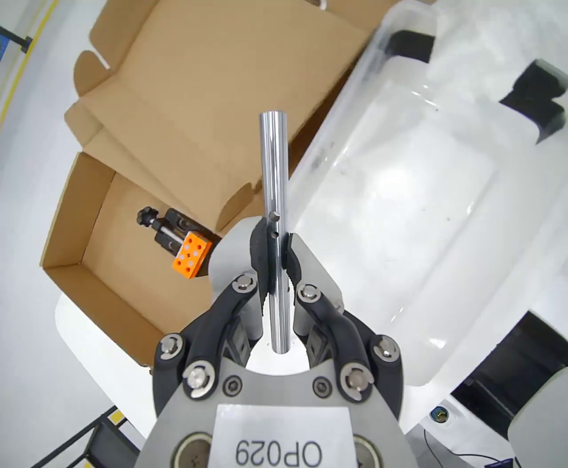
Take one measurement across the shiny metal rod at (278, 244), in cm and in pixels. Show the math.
True size ≈ 14.9 cm
Edges: (272, 110), (283, 353)
Size in pixels = sqrt((283 - 272)^2 + (353 - 110)^2) = 243 px
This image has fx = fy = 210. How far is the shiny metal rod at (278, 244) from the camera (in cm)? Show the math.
Distance from the camera = focal length * true size / size in pixels = 210 * 14.9 / 243 = 12.9 cm
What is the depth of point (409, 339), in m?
0.259
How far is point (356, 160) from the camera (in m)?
0.269
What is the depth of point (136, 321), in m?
0.332
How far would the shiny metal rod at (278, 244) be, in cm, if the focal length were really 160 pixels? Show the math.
Distance from the camera = focal length * true size / size in pixels = 160 * 14.9 / 243 = 9.8 cm
